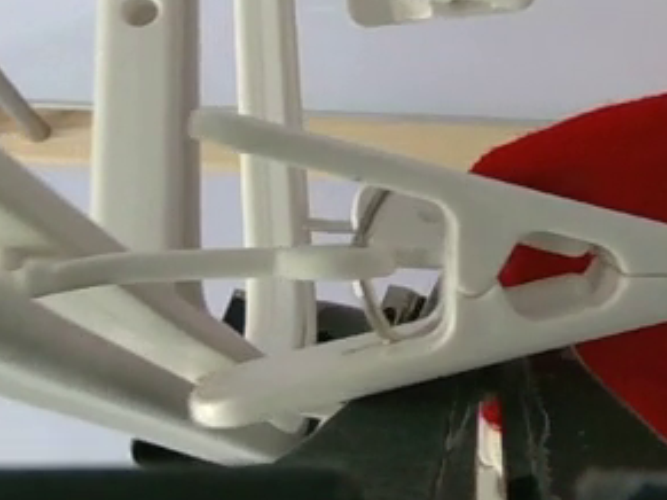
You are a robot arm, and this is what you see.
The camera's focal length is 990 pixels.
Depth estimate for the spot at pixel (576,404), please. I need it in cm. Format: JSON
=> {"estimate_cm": 9.3}
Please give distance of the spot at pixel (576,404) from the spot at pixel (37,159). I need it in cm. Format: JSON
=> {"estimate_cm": 40.3}
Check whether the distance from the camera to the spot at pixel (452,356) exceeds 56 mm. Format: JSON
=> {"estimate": true}
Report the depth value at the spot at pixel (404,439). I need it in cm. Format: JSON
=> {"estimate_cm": 8.7}
